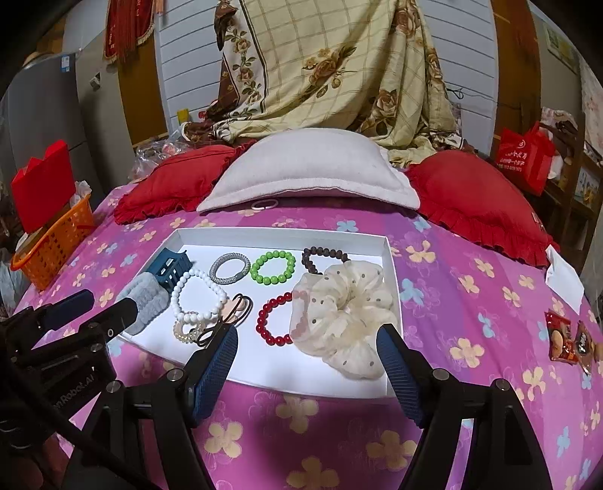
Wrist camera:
gripper opening for the cream scrunchie: 98 millimeters.
the cream scrunchie depth: 222 millimeters.
the white tray depth (from camera): 211 millimeters.
